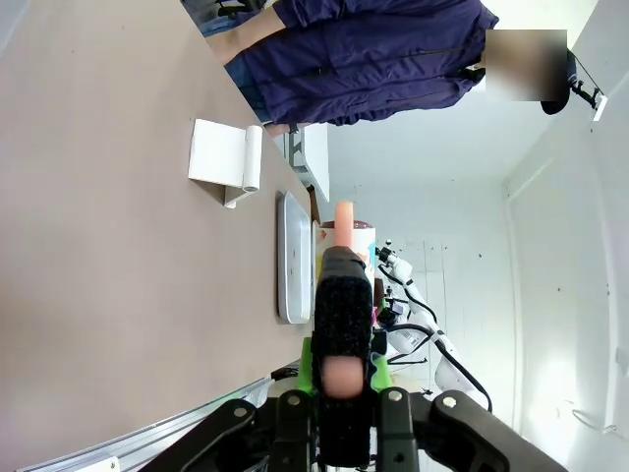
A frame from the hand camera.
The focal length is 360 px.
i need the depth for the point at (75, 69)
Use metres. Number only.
0.269
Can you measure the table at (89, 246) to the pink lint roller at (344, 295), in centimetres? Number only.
30.2
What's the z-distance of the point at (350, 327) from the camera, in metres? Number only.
0.109
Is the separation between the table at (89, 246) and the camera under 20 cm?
No
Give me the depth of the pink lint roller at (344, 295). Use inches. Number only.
4.3
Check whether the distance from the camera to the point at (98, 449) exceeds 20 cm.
Yes
